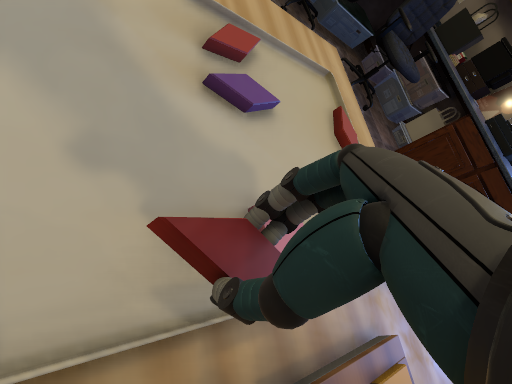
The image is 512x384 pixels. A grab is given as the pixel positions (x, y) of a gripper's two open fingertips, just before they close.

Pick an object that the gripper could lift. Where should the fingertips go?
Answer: [[230, 72], [255, 120]]

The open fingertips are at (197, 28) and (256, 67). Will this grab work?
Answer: Yes

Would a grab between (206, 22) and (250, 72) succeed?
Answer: Yes

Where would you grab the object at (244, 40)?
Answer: [[212, 25], [250, 66]]

